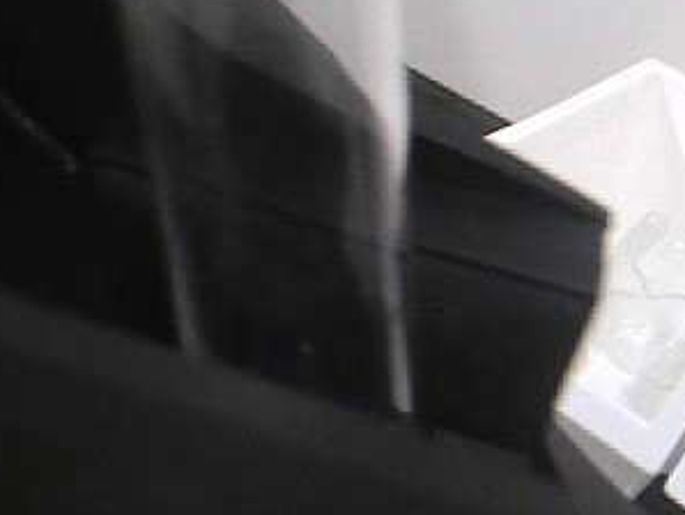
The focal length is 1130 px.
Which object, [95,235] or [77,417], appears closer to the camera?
[77,417]

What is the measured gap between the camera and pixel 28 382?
0.069m

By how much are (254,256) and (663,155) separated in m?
0.608

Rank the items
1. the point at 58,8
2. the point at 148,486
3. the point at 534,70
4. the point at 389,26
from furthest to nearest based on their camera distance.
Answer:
the point at 534,70 > the point at 58,8 > the point at 389,26 > the point at 148,486

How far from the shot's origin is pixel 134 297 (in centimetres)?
12.9

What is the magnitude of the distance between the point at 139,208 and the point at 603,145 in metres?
0.542

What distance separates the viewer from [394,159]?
10.2 cm

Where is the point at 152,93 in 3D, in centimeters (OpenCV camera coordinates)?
(-1.7, -1.5, 10.2)

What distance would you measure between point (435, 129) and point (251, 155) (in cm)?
3.7

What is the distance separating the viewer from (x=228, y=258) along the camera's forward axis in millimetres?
98

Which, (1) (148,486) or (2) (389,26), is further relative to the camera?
(2) (389,26)

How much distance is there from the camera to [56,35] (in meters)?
0.123

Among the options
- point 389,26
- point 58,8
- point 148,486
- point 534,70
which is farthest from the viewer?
point 534,70

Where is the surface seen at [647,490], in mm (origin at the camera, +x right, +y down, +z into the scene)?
(127, 97, 485)

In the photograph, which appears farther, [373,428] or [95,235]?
[95,235]

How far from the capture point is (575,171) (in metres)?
0.625

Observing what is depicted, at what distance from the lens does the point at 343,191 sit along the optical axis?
9.8 cm

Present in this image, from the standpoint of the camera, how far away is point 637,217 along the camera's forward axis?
67.6 centimetres

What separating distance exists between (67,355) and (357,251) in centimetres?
3.4

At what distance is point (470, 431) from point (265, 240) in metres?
0.041

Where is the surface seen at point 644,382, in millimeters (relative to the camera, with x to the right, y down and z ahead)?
(158, 65, 603)

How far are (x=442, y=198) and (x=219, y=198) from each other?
0.118 feet

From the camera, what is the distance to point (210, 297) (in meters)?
0.099
